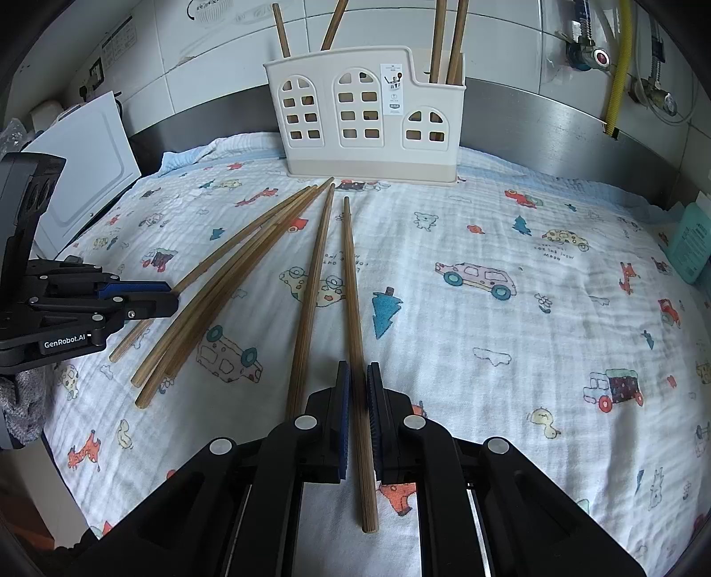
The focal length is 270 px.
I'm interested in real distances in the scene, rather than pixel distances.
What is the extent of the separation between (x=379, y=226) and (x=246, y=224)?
119mm

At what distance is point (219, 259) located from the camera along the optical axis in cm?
19.8

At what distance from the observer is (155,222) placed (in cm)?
26.4

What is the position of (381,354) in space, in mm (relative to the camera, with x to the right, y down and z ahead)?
(13, 26, 135)

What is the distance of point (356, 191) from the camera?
0.801 feet

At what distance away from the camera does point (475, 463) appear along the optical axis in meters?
0.06

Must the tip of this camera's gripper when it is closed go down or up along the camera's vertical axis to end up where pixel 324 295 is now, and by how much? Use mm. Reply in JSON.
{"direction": "up", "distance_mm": 41}

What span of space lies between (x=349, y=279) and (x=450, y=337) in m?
0.07

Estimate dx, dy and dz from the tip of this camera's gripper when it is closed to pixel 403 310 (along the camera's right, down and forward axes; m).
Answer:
(0.026, -0.032, 0.022)

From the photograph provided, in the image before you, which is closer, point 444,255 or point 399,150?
point 444,255

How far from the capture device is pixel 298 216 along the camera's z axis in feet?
0.73

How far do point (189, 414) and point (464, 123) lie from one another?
16.27 inches

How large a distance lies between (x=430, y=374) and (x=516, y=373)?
0.05 metres

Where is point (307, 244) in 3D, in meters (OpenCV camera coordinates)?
(-0.035, -0.043, 0.197)

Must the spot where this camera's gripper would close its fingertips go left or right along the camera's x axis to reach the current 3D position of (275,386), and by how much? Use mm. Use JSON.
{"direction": "left", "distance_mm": 40}

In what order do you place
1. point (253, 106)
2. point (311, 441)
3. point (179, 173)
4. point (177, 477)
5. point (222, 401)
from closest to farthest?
point (177, 477), point (311, 441), point (222, 401), point (253, 106), point (179, 173)

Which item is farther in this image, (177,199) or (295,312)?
(177,199)

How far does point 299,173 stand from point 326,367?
0.24 metres

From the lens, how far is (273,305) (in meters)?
0.16

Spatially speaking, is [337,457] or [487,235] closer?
[337,457]

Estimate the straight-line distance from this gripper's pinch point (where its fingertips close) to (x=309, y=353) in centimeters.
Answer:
2.8

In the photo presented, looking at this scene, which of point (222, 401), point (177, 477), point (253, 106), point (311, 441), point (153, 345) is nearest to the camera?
point (177, 477)

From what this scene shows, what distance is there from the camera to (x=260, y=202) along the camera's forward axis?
251 millimetres

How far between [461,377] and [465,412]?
18 mm

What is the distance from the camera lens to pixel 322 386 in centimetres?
12.5

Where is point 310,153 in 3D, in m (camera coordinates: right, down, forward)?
(-0.047, -0.158, 0.257)

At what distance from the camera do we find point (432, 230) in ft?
0.66
